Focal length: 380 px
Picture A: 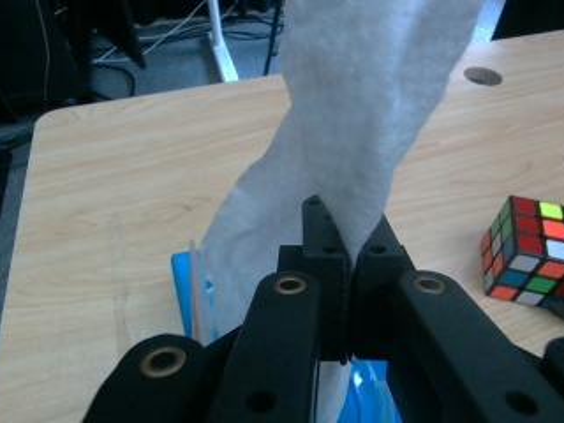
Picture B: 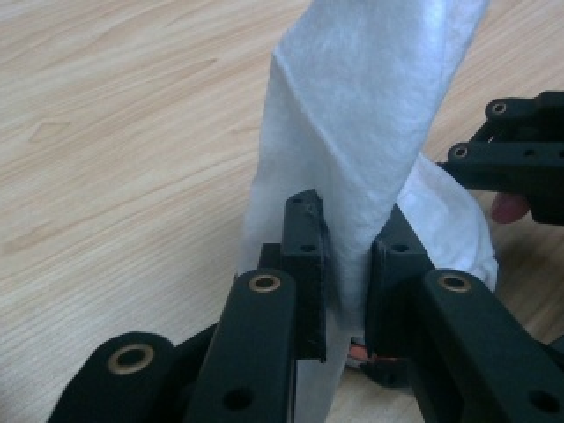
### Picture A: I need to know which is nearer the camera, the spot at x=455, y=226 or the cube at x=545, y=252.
the cube at x=545, y=252

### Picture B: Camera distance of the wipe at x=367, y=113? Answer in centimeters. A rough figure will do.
around 7 cm

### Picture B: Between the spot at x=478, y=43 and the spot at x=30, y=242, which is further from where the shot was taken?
the spot at x=478, y=43

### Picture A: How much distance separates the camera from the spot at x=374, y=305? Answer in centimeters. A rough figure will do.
around 8 cm

